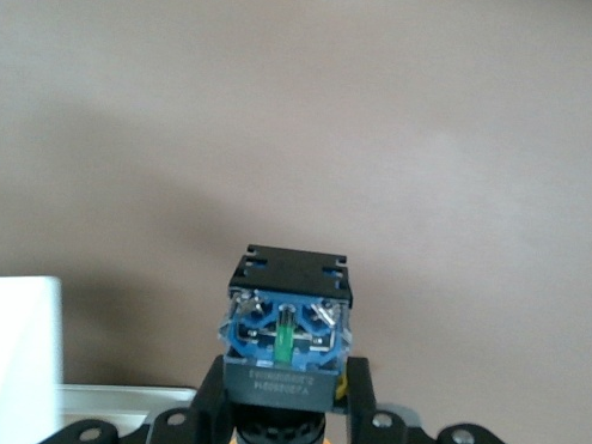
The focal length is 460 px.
| depth reading for point (356, 438) | 4.4 inches |
| distance between point (170, 72) and point (356, 438) | 18.8 inches |
| point (264, 429) camera distance | 5.5 inches |
| deeper of point (170, 72) and point (351, 417) | point (170, 72) |
| point (385, 365) depth | 18.5 inches |
| estimated 3D distance, point (264, 429) to point (385, 365) | 14.0 inches |
| point (391, 183) depth estimate | 18.3 inches |
| range to point (406, 12) | 18.1 inches |
